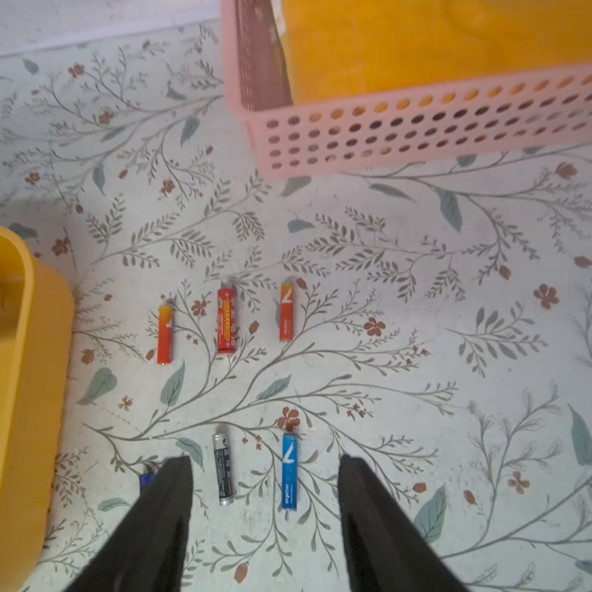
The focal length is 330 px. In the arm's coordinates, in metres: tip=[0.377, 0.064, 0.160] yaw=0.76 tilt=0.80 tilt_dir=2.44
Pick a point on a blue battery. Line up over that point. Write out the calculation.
Blue battery: at (289, 445)
Going straight down, the gripper lands at: (287, 439)
Error right in the image: about 0.001 m
Error up in the image: about -0.004 m
Image right, in the arm's axes = (cos(yaw), sin(yaw)) = (cos(0.76), sin(0.76)) = (0.725, 0.689)
Image up, in the arm's axes = (-sin(yaw), cos(yaw)) = (-0.689, 0.725)
Move = error right * image right + error up * image up = 0.001 * (0.725, 0.689) + (-0.004) * (-0.689, 0.725) = (0.003, -0.002) m
Target = tip + move = (0.377, 0.064) + (0.003, -0.002) = (0.380, 0.062) m
Length of the move = sqrt(0.003^2 + (-0.002)^2) = 0.004 m
Lined up to begin with (within 0.02 m)? 0.004 < 0.02, so yes
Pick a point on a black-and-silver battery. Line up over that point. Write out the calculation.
Black-and-silver battery: at (220, 440)
Going straight down, the gripper lands at: (287, 439)
Error right in the image: about -0.048 m
Error up in the image: about -0.001 m
Image right, in the arm's axes = (cos(yaw), sin(yaw)) = (cos(0.76), sin(0.76)) = (0.725, 0.689)
Image up, in the arm's axes = (-sin(yaw), cos(yaw)) = (-0.689, 0.725)
Move = error right * image right + error up * image up = -0.048 * (0.725, 0.689) + (-0.001) * (-0.689, 0.725) = (-0.034, -0.034) m
Target = tip + move = (0.377, 0.064) + (-0.034, -0.034) = (0.343, 0.030) m
Length of the move = sqrt((-0.034)^2 + (-0.034)^2) = 0.048 m
Lined up to begin with (within 0.02 m)? 0.048 >= 0.02, so no
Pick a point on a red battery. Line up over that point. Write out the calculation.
Red battery: at (226, 294)
Going straight down, the gripper lands at: (287, 439)
Error right in the image: about -0.046 m
Error up in the image: about 0.098 m
Image right, in the arm's axes = (cos(yaw), sin(yaw)) = (cos(0.76), sin(0.76)) = (0.725, 0.689)
Image up, in the arm's axes = (-sin(yaw), cos(yaw)) = (-0.689, 0.725)
Move = error right * image right + error up * image up = -0.046 * (0.725, 0.689) + 0.098 * (-0.689, 0.725) = (-0.101, 0.039) m
Target = tip + move = (0.377, 0.064) + (-0.101, 0.039) = (0.276, 0.103) m
Length of the move = sqrt((-0.101)^2 + 0.039^2) = 0.108 m
Lined up to begin with (within 0.02 m)? 0.108 >= 0.02, so no
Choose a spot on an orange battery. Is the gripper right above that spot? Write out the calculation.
Orange battery: at (285, 286)
Going straight down, the gripper lands at: (287, 439)
Error right in the image: about 0.000 m
Error up in the image: about 0.105 m
Image right, in the arm's axes = (cos(yaw), sin(yaw)) = (cos(0.76), sin(0.76)) = (0.725, 0.689)
Image up, in the arm's axes = (-sin(yaw), cos(yaw)) = (-0.689, 0.725)
Move = error right * image right + error up * image up = 0.000 * (0.725, 0.689) + 0.105 * (-0.689, 0.725) = (-0.072, 0.076) m
Target = tip + move = (0.377, 0.064) + (-0.072, 0.076) = (0.305, 0.140) m
Length of the move = sqrt((-0.072)^2 + 0.076^2) = 0.105 m
Lined up (within 0.02 m)? 0.105 >= 0.02, so no
